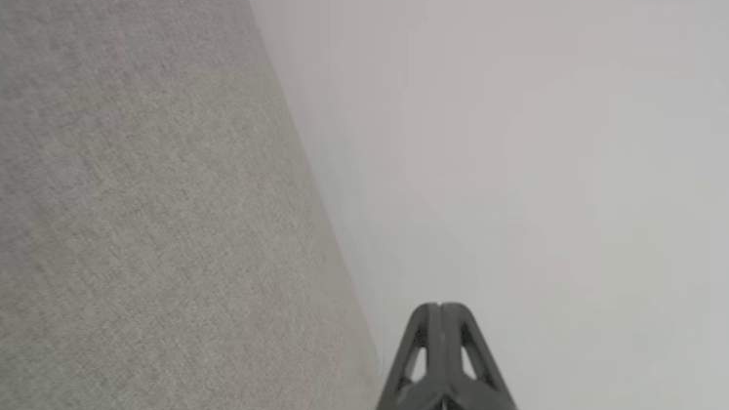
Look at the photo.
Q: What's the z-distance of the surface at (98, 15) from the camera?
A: About 234 millimeters.
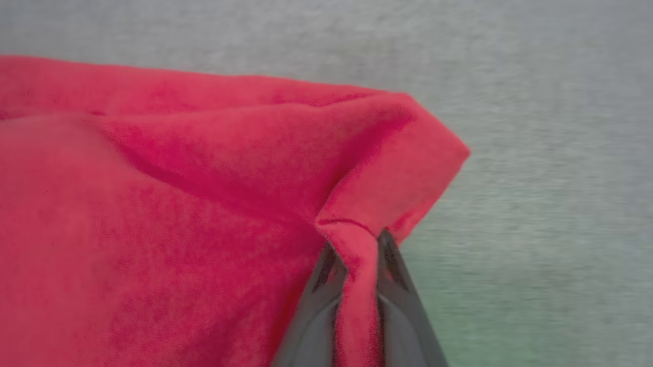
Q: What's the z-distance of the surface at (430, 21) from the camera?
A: About 138 millimeters.
